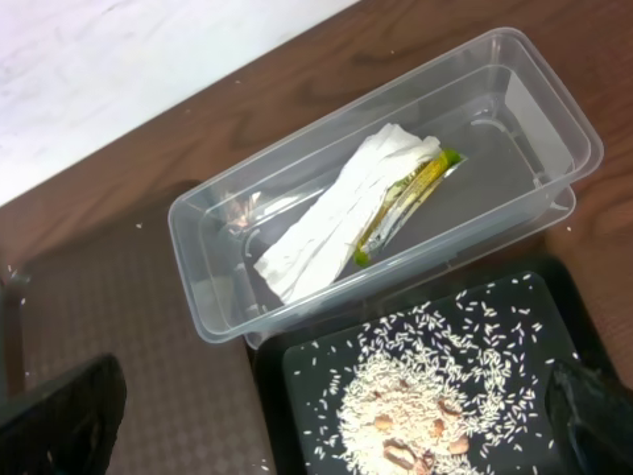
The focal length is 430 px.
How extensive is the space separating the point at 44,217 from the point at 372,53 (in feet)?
1.51

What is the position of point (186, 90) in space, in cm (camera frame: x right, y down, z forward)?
(-15.8, -17.9, 52.4)

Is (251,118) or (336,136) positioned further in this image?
(251,118)

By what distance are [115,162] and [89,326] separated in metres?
0.20

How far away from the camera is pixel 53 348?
1.651 ft

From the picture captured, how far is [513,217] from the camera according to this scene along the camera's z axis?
324 mm

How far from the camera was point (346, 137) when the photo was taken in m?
0.38

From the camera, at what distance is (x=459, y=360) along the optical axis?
35.9 cm

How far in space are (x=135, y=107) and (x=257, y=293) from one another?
0.923 ft

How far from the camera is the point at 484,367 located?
0.35 m

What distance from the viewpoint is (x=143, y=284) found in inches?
19.10

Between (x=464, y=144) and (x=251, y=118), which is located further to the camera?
(x=251, y=118)

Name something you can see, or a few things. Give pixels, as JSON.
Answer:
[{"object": "clear tub", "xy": [565, 126]}]

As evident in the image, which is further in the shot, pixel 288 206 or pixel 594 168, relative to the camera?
pixel 288 206

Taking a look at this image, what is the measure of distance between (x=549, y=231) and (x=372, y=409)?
21.8 centimetres

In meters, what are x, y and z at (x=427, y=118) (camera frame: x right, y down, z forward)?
(0.102, -0.109, 0.385)

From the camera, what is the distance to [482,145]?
394 mm

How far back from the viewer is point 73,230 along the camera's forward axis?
540 mm
